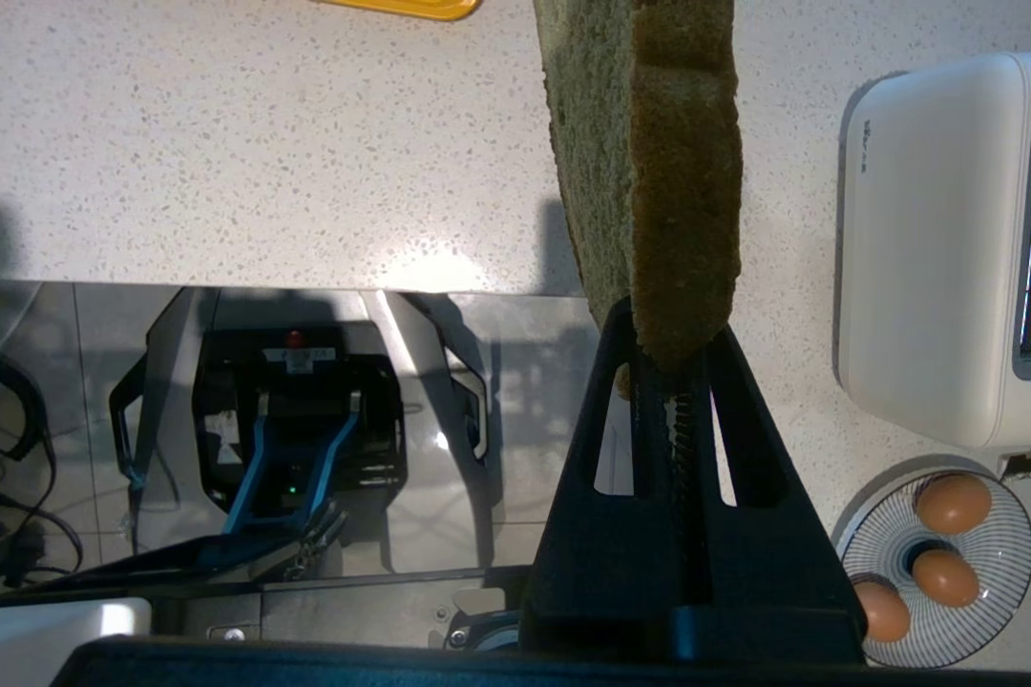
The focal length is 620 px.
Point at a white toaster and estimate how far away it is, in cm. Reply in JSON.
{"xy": [945, 249], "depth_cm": 34.3}
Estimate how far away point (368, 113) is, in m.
0.395
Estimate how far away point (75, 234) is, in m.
0.384
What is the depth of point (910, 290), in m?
0.375
